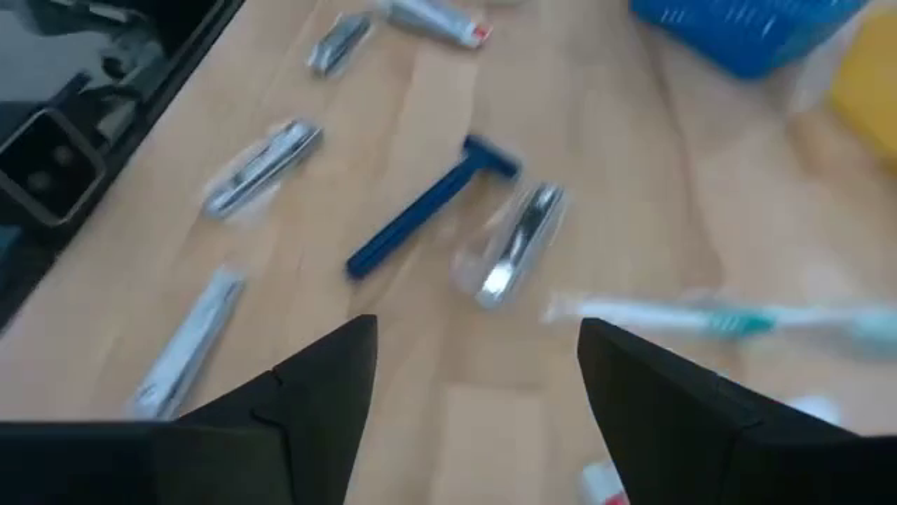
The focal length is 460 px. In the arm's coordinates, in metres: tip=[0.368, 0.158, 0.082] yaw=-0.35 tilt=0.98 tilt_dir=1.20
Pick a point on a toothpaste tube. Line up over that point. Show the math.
Toothpaste tube: pixel (428, 23)
Going straight down, the gripper lands at: (463, 435)
Offset right in the image ≈ -0.022 m
Offset up in the image ≈ 0.293 m
Image right, in the arm's axes = (cos(yaw), sin(yaw)) = (cos(-0.35), sin(-0.35)) = (0.939, -0.343)
Image up, in the arm's axes = (-sin(yaw), cos(yaw)) = (0.343, 0.939)
Move = offset right × image right + offset up × image up = -0.022 × (0.939, -0.343) + 0.293 × (0.343, 0.939) = (0.080, 0.283) m
New position = tip + move = (0.368, 0.158) + (0.080, 0.283) = (0.448, 0.441) m
Length of the move = √(0.080² + 0.283²) = 0.294 m
Lined up already (within 0.02 m)? 0.294 ≥ 0.02, so no
